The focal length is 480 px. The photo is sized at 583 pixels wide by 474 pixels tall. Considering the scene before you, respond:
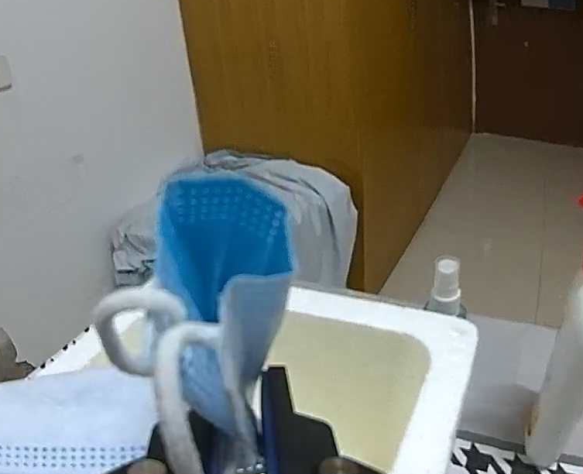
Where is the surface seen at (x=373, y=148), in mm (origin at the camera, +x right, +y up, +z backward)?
(270, 288, -1515)

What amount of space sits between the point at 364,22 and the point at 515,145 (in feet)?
8.181

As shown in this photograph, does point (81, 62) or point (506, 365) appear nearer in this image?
point (506, 365)

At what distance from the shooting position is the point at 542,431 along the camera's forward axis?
0.910ft

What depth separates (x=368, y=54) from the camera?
137.5cm

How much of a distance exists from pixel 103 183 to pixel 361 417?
123.8 centimetres

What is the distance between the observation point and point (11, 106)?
0.985 m

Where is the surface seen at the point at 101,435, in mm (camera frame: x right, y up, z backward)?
(-55, -58, -122)

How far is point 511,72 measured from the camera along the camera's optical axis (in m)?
3.243

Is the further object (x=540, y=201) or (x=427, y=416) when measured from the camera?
(x=540, y=201)

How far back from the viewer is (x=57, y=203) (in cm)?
115.9

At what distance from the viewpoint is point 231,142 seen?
1.608 metres

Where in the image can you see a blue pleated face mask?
(220, 273)

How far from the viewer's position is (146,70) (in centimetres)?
136.2

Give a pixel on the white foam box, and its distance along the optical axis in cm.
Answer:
(452, 373), 17.5 cm

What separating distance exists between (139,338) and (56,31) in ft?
3.799

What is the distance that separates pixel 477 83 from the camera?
3.423m

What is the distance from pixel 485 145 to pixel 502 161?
0.373 metres

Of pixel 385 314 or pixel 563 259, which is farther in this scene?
pixel 563 259
